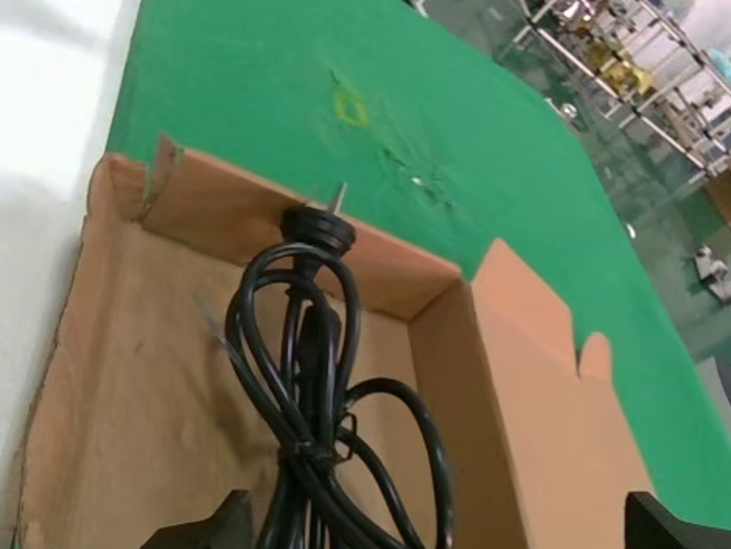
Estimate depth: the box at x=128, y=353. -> 26.3 centimetres
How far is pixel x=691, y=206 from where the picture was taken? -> 432.5 centimetres
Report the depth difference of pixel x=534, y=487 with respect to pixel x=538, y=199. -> -33.5 centimetres
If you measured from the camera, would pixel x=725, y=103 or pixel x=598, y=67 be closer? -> pixel x=598, y=67
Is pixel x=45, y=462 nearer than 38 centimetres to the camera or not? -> yes
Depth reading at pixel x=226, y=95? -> 41.4 centimetres
